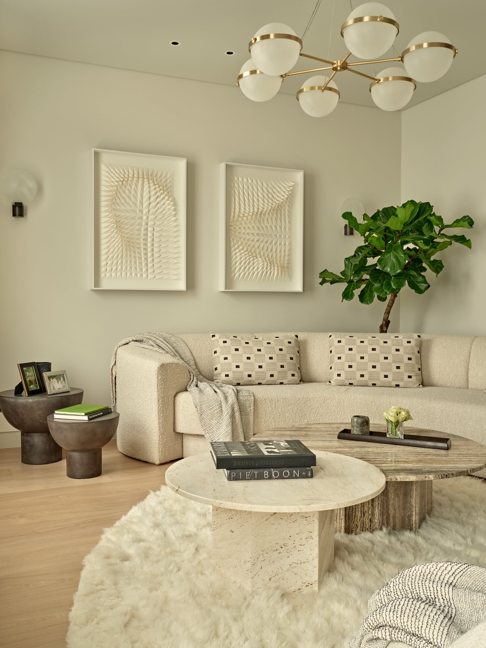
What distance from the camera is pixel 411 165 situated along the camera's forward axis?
5000mm

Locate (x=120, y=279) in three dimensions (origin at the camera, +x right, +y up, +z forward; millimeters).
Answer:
(-924, 336, 4086)

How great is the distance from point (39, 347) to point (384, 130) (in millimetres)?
3575

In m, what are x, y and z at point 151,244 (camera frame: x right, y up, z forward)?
(-0.70, 0.61, 4.17)

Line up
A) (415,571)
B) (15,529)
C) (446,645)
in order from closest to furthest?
(446,645) → (415,571) → (15,529)

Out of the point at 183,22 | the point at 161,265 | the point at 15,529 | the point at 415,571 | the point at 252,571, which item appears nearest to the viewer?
the point at 415,571

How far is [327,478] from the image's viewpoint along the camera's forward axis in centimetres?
174

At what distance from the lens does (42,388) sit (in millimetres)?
3539

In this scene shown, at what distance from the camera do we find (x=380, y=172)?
5020 mm

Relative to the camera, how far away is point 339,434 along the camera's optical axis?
96.3 inches

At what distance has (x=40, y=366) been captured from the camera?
364cm

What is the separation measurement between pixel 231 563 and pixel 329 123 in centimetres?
403

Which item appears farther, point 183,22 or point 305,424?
point 183,22

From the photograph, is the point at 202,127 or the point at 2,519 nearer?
the point at 2,519

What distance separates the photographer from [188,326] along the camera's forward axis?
437 cm

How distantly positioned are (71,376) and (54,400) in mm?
657

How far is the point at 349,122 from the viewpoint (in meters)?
4.88

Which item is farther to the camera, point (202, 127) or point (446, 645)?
point (202, 127)

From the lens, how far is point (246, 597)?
1680 mm

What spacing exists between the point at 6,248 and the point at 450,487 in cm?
321

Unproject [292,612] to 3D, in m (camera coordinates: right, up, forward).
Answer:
(0.15, -0.85, 1.60)

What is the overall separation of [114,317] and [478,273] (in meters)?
2.87

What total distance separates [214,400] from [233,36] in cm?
238
